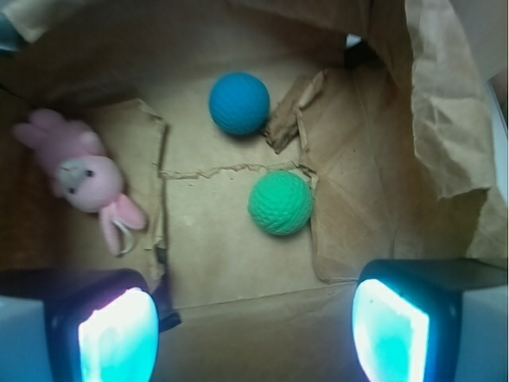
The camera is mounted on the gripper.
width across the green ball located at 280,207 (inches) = 1.5
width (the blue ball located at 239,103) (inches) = 1.5
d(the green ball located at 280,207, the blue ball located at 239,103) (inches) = 2.7
